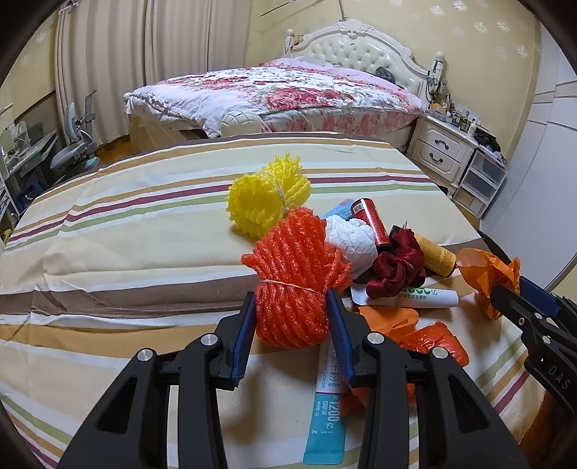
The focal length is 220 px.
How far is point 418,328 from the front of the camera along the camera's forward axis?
0.139 meters

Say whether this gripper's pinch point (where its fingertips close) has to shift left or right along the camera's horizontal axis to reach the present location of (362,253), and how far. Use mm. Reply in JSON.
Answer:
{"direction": "right", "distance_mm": 47}

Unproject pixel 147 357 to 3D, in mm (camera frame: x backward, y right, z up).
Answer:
(-60, -53, -42)

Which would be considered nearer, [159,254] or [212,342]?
[212,342]

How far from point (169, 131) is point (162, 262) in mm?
714

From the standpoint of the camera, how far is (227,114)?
417 mm

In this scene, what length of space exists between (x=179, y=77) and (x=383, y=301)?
1.851 m

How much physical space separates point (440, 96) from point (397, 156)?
191.1 centimetres

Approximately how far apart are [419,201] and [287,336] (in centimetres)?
23.8

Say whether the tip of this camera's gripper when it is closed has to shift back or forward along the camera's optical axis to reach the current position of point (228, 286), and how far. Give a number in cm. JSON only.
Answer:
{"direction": "forward", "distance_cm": 2.2}

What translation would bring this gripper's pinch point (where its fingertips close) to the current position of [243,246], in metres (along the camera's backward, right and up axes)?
(-0.048, -0.039, 0.031)

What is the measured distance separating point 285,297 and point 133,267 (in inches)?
5.46

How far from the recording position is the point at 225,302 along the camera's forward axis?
145mm

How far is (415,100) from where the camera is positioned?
3.865 ft

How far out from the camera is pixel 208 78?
934 millimetres

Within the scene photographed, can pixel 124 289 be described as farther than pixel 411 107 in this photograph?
No

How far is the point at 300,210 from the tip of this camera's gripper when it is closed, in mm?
54

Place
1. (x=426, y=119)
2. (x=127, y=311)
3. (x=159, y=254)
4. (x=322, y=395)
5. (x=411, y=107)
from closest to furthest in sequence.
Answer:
(x=322, y=395)
(x=127, y=311)
(x=159, y=254)
(x=411, y=107)
(x=426, y=119)

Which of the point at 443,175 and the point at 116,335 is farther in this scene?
the point at 443,175

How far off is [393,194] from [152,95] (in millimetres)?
1124

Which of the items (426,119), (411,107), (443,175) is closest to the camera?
(411,107)

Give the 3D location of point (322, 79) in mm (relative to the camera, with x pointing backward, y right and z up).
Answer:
(-1168, 205, 1080)

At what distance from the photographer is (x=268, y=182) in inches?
6.33

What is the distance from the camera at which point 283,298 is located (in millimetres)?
107

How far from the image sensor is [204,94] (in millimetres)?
507

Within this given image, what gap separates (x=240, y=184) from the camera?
6.46 inches

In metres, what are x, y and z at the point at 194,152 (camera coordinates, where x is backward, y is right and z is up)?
(-0.283, -0.143, 0.131)
